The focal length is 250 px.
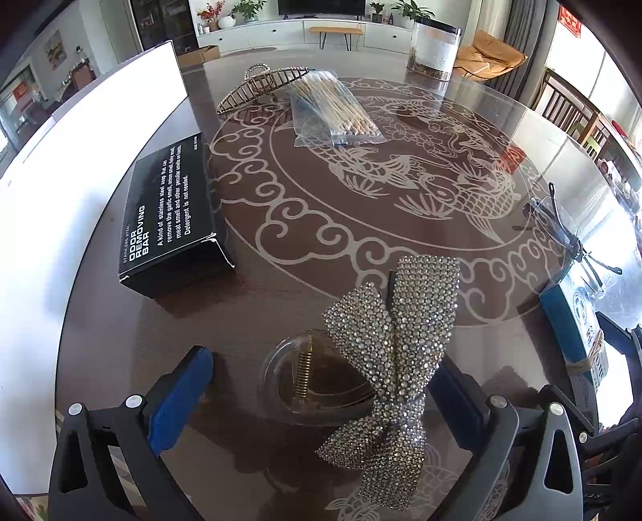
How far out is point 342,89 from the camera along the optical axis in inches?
7.61

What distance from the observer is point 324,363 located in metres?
0.113

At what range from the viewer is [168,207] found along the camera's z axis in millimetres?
111

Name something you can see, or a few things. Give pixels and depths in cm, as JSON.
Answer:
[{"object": "sparkly rhinestone bow hair clip", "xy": [397, 341], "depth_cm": 7.3}]

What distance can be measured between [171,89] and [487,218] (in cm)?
38.1

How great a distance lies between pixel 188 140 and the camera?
13.6 centimetres

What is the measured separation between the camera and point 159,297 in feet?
0.417

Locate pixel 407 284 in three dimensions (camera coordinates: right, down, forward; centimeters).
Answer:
(3.1, 0.2, 7.9)

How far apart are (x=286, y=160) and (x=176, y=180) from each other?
0.085 metres

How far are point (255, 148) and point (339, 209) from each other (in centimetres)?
9.5

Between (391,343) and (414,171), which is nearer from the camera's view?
(391,343)

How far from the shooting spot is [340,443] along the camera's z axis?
0.069 m

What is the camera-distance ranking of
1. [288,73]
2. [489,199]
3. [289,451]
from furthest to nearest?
[288,73], [489,199], [289,451]

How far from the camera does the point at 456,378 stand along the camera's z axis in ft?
0.259

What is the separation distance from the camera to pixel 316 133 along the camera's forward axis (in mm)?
186

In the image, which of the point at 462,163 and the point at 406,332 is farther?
the point at 462,163

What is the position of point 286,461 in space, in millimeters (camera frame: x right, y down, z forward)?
(-13, 87, 93)

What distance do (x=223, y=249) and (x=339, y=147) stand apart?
0.426ft
